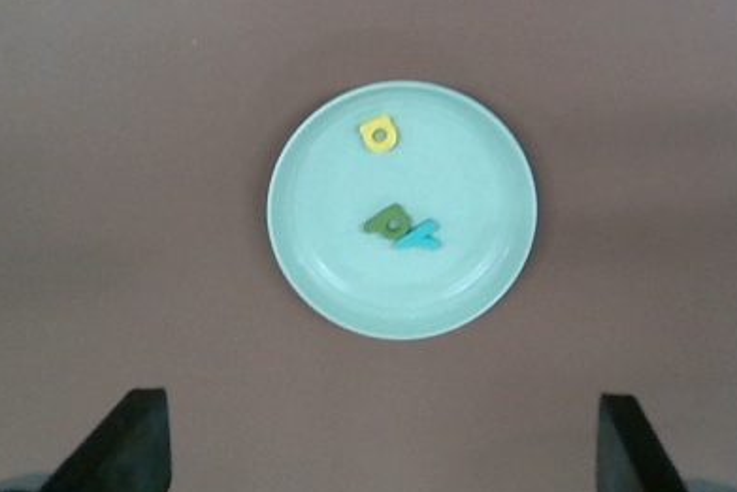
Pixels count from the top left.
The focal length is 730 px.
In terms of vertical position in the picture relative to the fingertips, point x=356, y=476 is further down.
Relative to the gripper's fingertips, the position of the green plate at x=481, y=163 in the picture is higher.
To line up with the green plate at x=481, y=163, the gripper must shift right.
